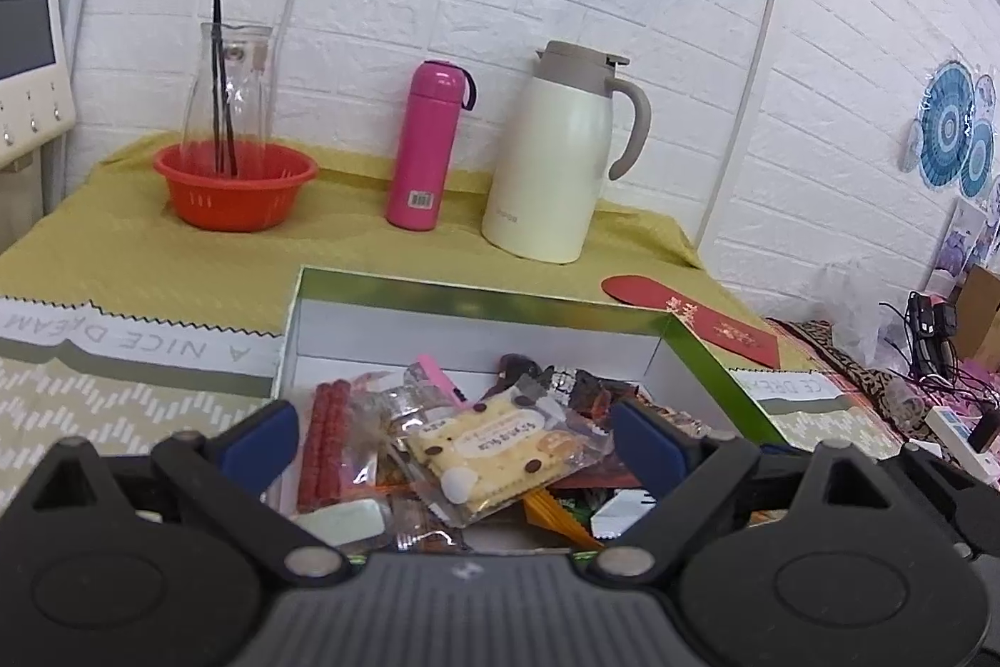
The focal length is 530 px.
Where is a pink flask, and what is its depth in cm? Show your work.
Location: (426, 145)
Endpoints: (405, 229), (450, 64)
Size in pixels = sqrt((450 - 405)^2 + (229 - 64)^2) = 171 px
Physical size ≈ 20.3 cm
Depth = focal length * physical size / size in pixels = 530 * 20.3 / 171 = 62.9 cm
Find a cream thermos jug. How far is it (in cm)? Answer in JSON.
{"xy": [563, 163], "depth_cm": 60.0}
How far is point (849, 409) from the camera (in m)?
0.455
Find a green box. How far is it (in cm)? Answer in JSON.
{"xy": [712, 365], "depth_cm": 34.5}
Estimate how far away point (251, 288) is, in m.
0.421
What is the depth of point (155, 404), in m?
0.271
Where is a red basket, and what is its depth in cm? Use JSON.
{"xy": [235, 183], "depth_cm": 46.3}
